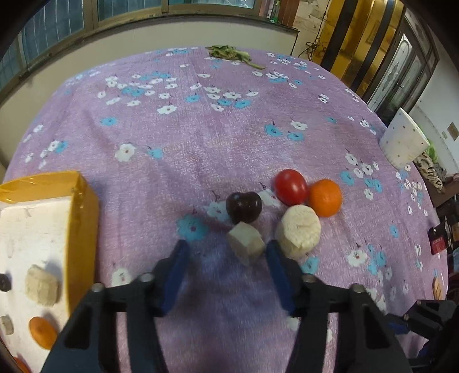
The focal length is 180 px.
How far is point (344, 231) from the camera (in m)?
0.146
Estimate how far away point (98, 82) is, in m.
0.227
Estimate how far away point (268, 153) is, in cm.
17.9
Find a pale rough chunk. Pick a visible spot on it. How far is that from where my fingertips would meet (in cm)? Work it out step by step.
Where the fingertips would meet: at (226, 243), depth ≈ 13.1 cm
Pale rough chunk: at (247, 245), depth ≈ 10.6 cm
Ahead = object depth − fingertip depth = 10.6 − 13.1 = -2.5 cm
Right of the fingertips ≈ 1.3 cm
Down from the fingertips ≈ -0.5 cm
Straight-line distance = √(ahead² + right² + down²) = √((-2.5)² + 1.3² + (-0.5)²) = 2.9 cm
